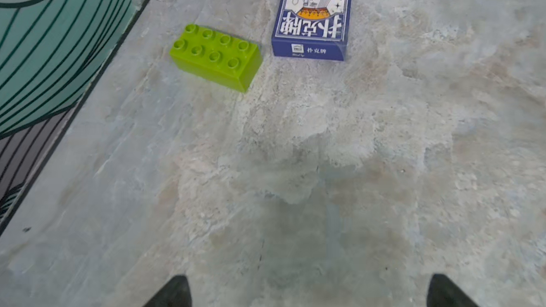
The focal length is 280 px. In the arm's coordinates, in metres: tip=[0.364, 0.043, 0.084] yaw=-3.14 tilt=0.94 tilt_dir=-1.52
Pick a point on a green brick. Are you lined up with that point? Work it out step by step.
Green brick: at (217, 60)
Going straight down, the gripper lands at: (317, 281)
Gap right in the picture ≈ -0.076 m
Gap up in the picture ≈ 0.144 m
Picture right, in the arm's axes = (cos(yaw), sin(yaw)) = (cos(-3.14), sin(-3.14)) = (-1.000, -0.002)
Picture up, in the arm's axes = (-sin(yaw), cos(yaw)) = (0.002, -1.000)
Move = gap right × picture right + gap up × picture up = -0.076 × (-1.000, -0.002) + 0.144 × (0.002, -1.000) = (0.076, -0.144) m
New position = tip + move = (0.364, 0.043) + (0.076, -0.144) = (0.440, -0.101) m
Distance to move = √(0.076² + (-0.144)²) = 0.163 m
Lined up (within 0.02 m)? 0.163 ≥ 0.02, so no
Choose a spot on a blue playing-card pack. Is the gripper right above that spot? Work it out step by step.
Blue playing-card pack: at (313, 7)
Going straight down, the gripper lands at: (317, 281)
Gap right in the picture ≈ 0.001 m
Gap up in the picture ≈ 0.194 m
Picture right, in the arm's axes = (cos(yaw), sin(yaw)) = (cos(-3.14), sin(-3.14)) = (-1.000, -0.002)
Picture up, in the arm's axes = (-sin(yaw), cos(yaw)) = (0.002, -1.000)
Move = gap right × picture right + gap up × picture up = 0.001 × (-1.000, -0.002) + 0.194 × (0.002, -1.000) = (-0.001, -0.194) m
New position = tip + move = (0.364, 0.043) + (-0.001, -0.194) = (0.363, -0.151) m
Distance to move = √((-0.001)² + (-0.194)²) = 0.194 m
Lined up (within 0.02 m)? 0.194 ≥ 0.02, so no
